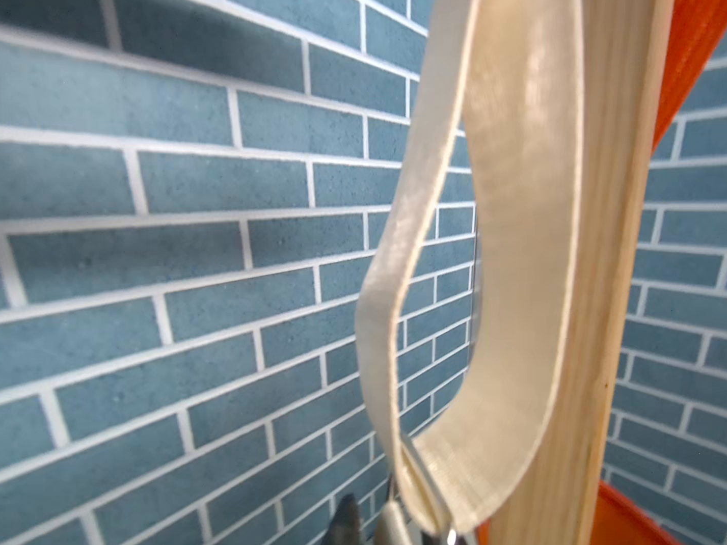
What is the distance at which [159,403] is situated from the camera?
248mm

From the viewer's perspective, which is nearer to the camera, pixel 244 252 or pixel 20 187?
pixel 20 187

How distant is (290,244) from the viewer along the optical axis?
30.2 centimetres

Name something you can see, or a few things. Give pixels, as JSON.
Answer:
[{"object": "strap", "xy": [511, 292]}]

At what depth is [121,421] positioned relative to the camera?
0.768 feet

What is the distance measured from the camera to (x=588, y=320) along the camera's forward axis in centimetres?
12.4

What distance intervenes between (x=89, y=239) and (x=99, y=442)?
12.1 cm

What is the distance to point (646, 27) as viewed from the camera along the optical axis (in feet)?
0.35

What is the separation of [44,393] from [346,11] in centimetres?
33.6

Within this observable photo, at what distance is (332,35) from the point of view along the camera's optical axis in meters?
0.30

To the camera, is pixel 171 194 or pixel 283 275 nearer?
pixel 171 194

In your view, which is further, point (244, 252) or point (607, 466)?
point (607, 466)

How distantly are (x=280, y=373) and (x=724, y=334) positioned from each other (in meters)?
0.47

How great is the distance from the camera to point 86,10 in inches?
8.06

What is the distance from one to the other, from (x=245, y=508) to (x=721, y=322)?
0.52m

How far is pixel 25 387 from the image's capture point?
0.663ft

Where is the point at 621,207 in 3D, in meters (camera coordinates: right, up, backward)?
(0.089, 0.021, -0.113)

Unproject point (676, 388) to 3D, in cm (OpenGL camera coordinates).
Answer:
(37.7, -13.0, -37.3)
